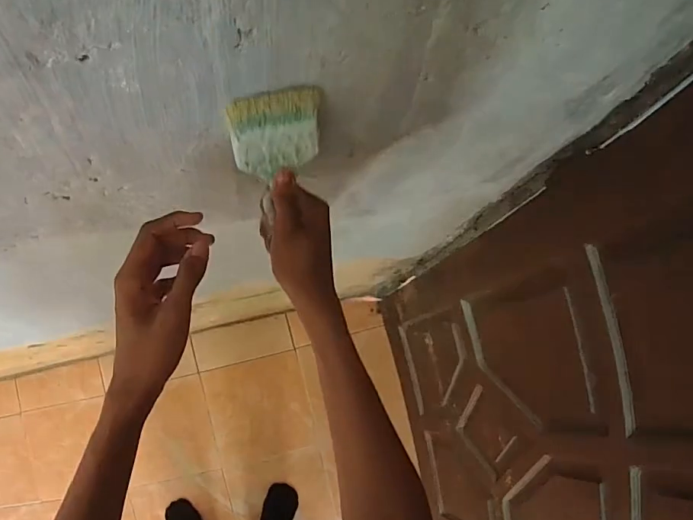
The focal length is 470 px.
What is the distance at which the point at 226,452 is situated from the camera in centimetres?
125.8

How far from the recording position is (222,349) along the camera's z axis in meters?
1.316

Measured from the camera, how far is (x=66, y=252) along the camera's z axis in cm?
47.9

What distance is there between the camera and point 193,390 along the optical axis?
1307mm

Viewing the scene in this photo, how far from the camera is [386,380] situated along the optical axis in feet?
4.955

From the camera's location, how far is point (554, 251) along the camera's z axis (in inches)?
27.32

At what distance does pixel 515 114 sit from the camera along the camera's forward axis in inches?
19.28

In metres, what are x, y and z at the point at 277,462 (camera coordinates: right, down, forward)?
(-0.182, 0.582, 1.254)

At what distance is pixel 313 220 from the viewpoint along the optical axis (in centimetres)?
42.9

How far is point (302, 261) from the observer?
412 mm

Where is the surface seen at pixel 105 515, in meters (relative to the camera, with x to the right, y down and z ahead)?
(-0.183, 0.202, 0.294)
